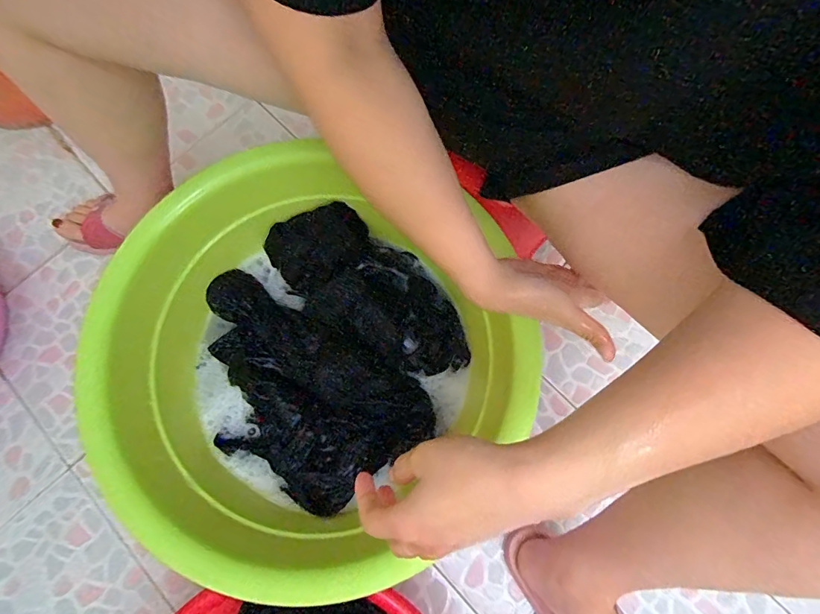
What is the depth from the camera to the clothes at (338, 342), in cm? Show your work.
Opposite edges: (218, 448), (423, 264)
Physical size parallel to the image plane ≈ 37.4 cm
Apparent size = √((423 − 218)² + (448 − 264)²) = 275 px
Focal length ≈ 430 px
Depth = focal length × physical size ÷ apparent size = 430 × 37.4 ÷ 275 = 58.5 cm
